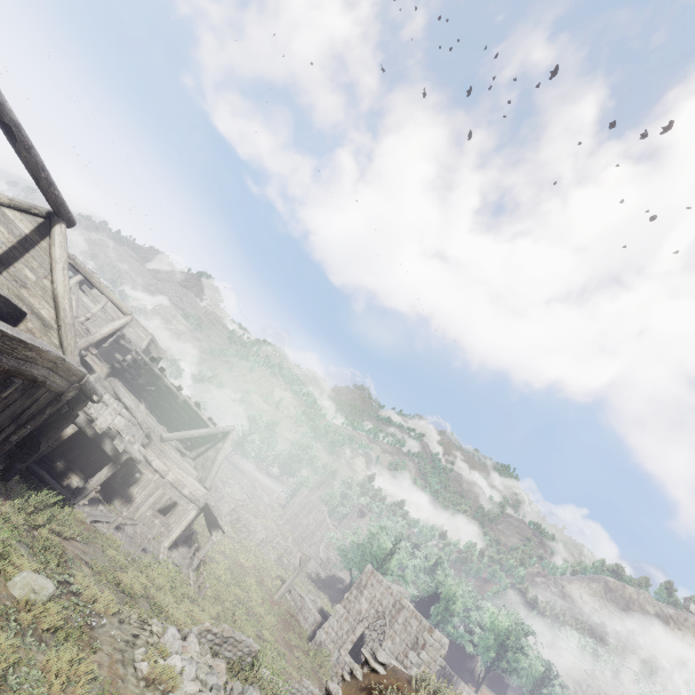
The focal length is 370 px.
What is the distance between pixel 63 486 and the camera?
15878 millimetres

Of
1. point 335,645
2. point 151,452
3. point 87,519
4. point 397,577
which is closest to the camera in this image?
point 87,519

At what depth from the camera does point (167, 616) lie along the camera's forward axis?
1052cm

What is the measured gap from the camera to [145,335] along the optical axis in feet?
111

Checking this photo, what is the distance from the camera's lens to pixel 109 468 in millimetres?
15233

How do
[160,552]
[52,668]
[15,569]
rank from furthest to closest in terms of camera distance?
[160,552], [15,569], [52,668]

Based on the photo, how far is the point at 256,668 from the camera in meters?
11.4

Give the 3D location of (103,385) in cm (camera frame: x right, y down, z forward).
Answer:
(-1260, 200, 1899)

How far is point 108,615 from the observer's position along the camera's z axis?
8.28m

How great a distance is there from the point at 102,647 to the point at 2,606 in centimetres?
202

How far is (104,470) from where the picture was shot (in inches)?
597

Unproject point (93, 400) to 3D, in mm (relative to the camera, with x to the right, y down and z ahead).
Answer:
(-8386, 1764, 12129)

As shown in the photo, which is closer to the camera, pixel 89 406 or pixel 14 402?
pixel 14 402

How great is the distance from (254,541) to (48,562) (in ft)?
86.4

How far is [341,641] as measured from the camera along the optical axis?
21.8 metres

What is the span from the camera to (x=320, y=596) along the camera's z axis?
3722 centimetres

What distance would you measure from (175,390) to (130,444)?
7.40 metres

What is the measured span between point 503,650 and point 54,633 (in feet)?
171

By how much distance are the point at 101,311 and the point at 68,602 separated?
27.6 m

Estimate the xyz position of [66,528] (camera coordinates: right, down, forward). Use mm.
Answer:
(-8809, 5696, 11550)

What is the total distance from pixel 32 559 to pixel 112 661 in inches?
127

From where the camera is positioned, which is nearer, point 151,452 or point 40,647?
point 40,647

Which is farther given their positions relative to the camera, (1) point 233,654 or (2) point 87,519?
(2) point 87,519
